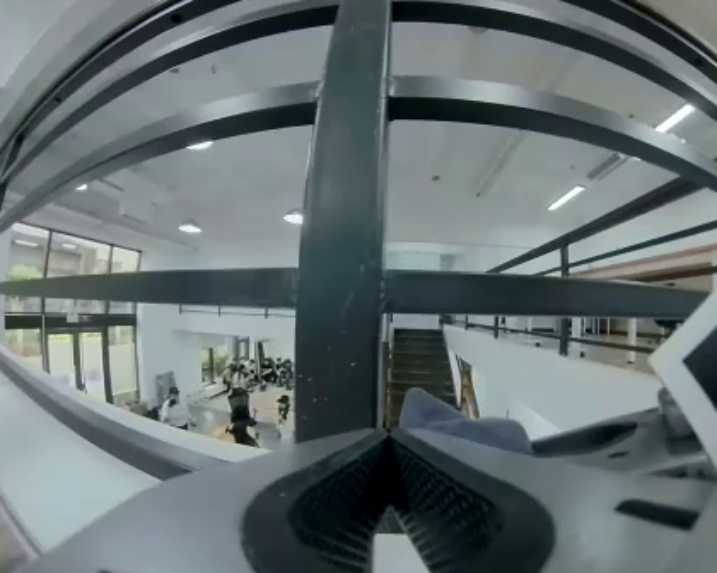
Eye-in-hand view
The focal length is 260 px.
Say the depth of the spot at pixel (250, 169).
Roughly 221.6 inches from the viewpoint.
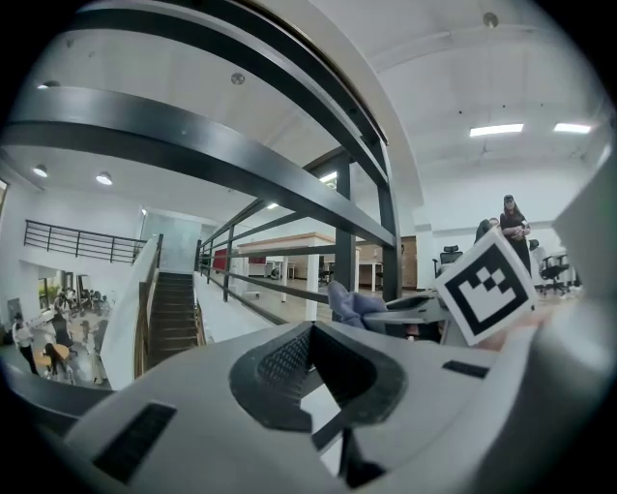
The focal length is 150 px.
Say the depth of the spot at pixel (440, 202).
Roughly 111.2 inches from the viewpoint.
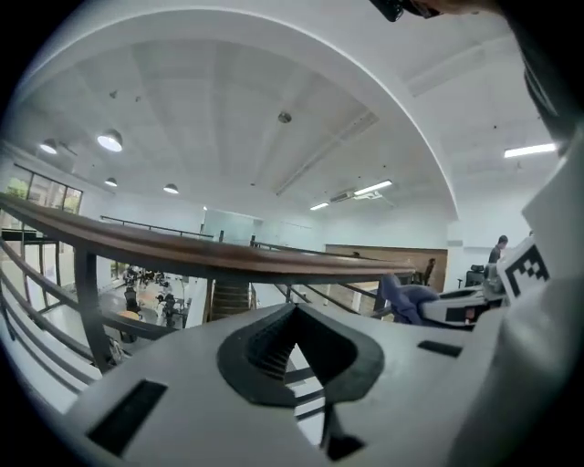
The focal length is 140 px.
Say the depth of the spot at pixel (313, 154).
Roughly 141.2 inches from the viewpoint.
